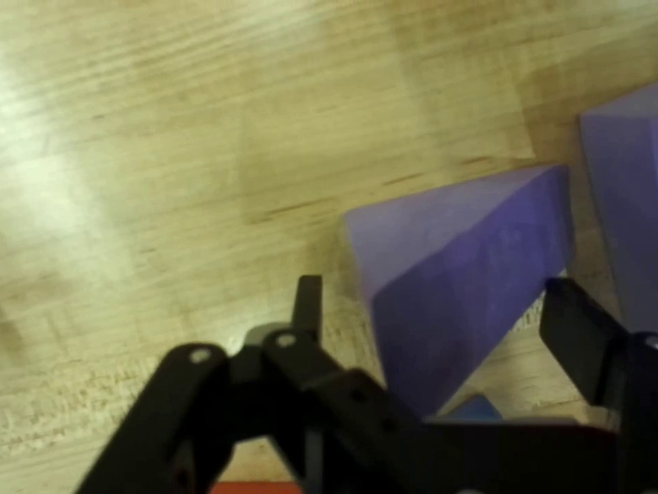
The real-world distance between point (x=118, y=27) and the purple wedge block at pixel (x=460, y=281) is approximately 12.4 centimetres.
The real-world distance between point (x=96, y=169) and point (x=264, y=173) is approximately 5.4 centimetres.
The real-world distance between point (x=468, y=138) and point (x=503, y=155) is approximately 1.3 centimetres.
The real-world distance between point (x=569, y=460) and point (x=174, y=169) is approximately 13.6 centimetres.
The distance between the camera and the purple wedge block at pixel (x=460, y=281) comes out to 12.8 centimetres.
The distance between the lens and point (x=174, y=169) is 16.5 centimetres.
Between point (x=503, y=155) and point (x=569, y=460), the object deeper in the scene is point (x=503, y=155).
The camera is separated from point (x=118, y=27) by 15.2 centimetres.
